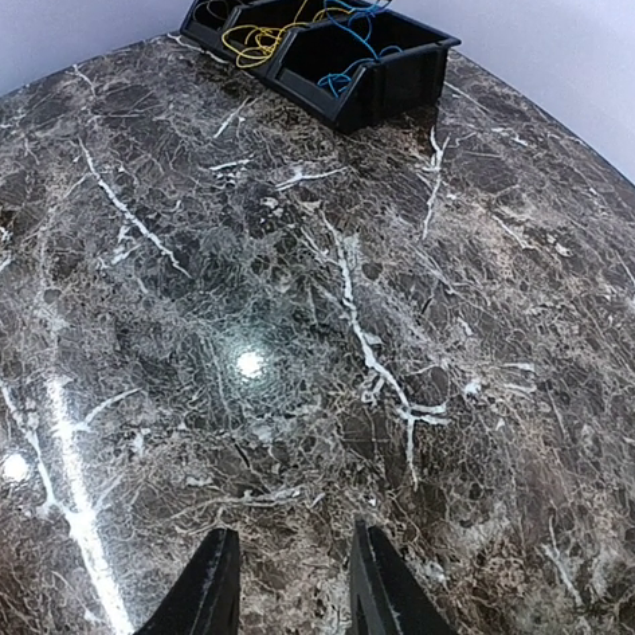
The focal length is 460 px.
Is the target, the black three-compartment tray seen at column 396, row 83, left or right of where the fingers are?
right

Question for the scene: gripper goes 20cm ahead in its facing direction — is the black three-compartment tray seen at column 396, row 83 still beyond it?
Yes.

